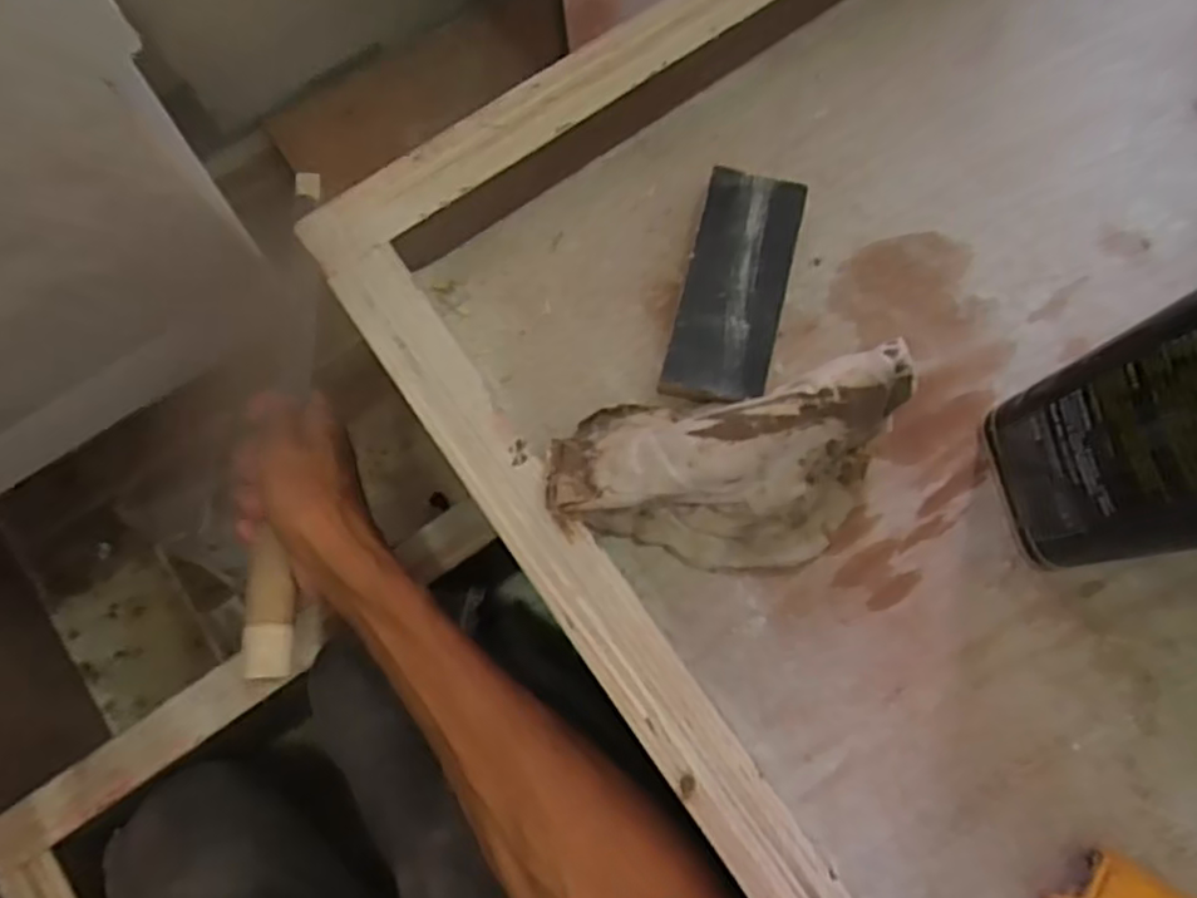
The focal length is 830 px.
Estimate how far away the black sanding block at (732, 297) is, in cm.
43.4
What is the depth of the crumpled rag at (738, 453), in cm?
39.0
